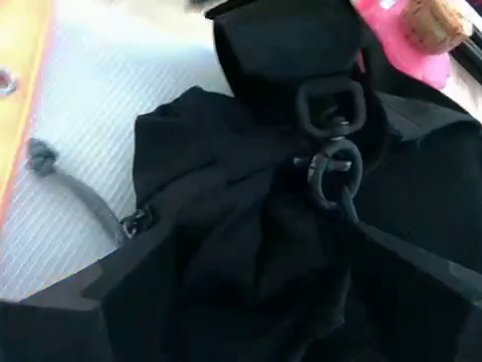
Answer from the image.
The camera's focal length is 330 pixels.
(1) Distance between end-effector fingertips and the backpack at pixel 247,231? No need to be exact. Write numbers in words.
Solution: Seven millimetres
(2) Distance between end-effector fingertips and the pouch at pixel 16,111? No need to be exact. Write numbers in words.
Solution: One hundred twenty-two millimetres
